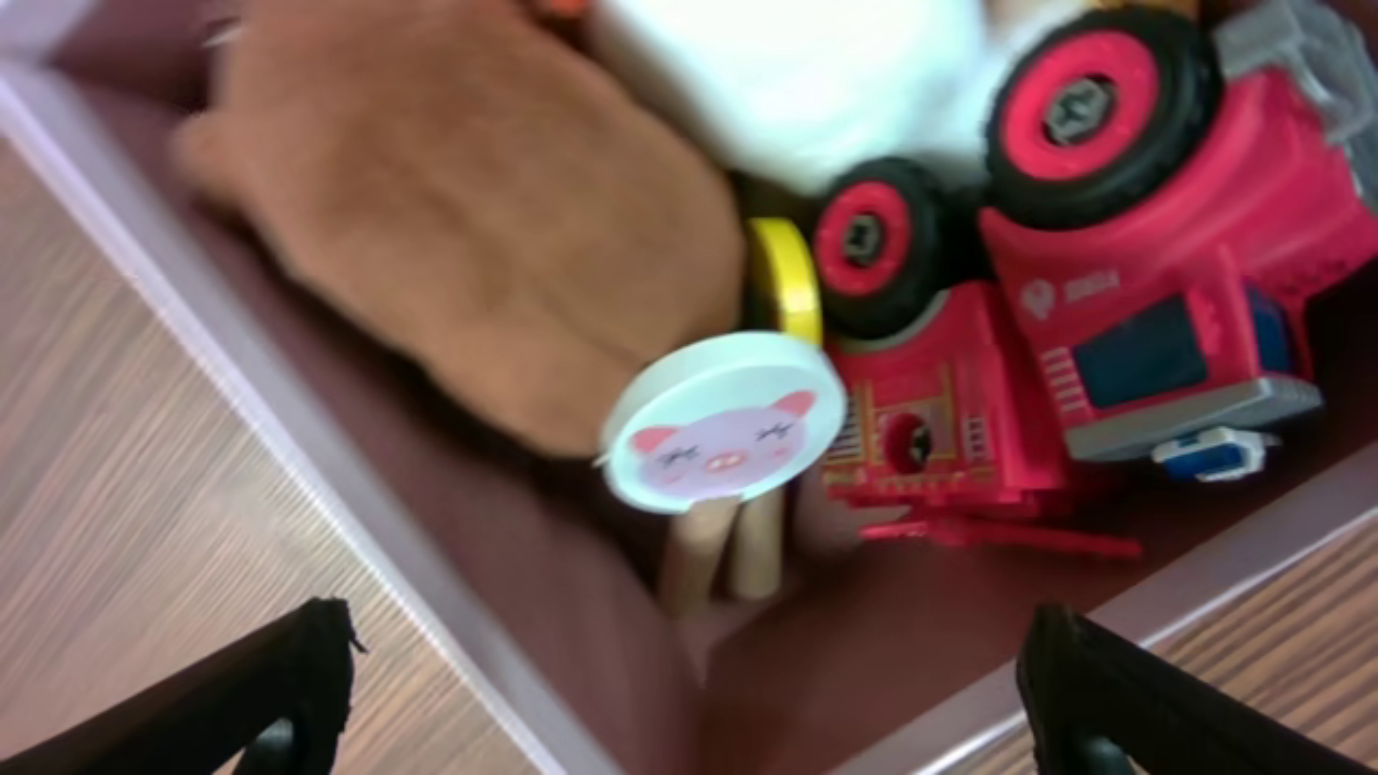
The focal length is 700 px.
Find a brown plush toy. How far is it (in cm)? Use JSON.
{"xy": [461, 186], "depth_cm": 10.4}
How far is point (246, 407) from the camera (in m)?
0.114
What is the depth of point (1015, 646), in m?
0.118
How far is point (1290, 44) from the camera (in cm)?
9.1
